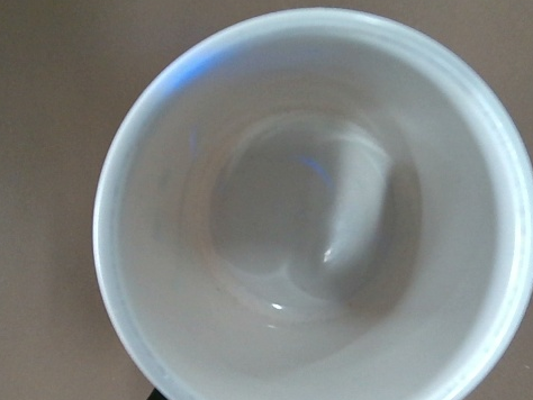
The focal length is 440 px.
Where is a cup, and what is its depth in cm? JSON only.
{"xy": [317, 202], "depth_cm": 17.7}
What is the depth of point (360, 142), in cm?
17.1
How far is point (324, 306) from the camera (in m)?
0.18
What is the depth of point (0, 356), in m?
0.18
